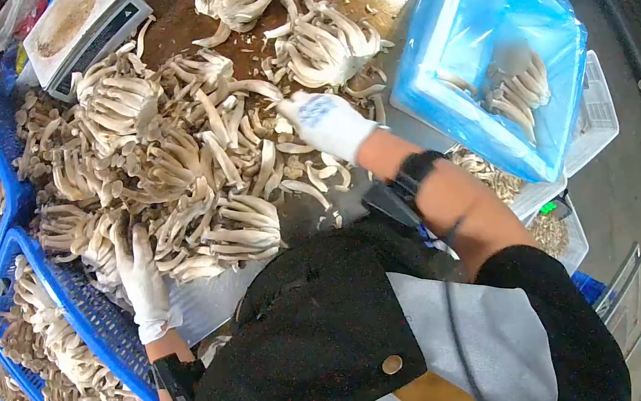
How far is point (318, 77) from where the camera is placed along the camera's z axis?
42.8 centimetres

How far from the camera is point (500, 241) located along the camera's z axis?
0.257 metres

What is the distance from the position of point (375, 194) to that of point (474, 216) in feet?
0.391

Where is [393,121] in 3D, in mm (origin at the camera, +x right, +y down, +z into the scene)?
(154, -169, 599)

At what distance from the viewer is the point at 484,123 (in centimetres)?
36.7

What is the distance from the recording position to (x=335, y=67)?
0.416 m

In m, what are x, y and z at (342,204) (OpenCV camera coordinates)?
(0.040, 0.007, 0.535)

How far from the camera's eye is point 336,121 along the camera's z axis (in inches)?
14.48

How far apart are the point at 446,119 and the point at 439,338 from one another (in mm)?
315

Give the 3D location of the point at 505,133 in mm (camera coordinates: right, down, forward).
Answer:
(275, -107, 374)

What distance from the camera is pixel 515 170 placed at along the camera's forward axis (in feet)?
1.439

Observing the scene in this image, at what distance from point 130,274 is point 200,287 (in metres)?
0.232

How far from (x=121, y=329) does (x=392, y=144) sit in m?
0.637

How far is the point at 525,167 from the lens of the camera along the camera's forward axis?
412mm

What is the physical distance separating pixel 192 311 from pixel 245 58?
50.7cm

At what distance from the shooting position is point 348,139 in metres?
0.362

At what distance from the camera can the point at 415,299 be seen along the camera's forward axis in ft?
0.694
